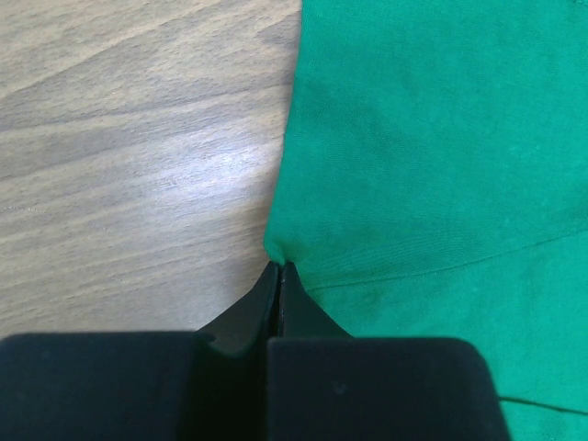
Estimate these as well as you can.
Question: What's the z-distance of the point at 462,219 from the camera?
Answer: About 15.0cm.

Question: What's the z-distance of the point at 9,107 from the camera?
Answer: About 13.6cm.

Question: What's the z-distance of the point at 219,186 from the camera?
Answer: About 14.5cm.

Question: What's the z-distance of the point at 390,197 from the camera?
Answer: About 14.7cm.

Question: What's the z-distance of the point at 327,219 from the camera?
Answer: About 14.6cm.

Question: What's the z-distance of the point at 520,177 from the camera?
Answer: About 14.7cm.

